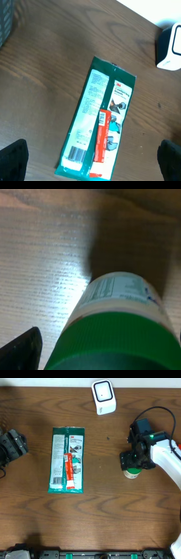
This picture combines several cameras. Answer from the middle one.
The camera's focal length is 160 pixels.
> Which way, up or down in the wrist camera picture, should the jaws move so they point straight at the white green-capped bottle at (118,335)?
Up.
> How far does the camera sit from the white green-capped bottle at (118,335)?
6 centimeters.
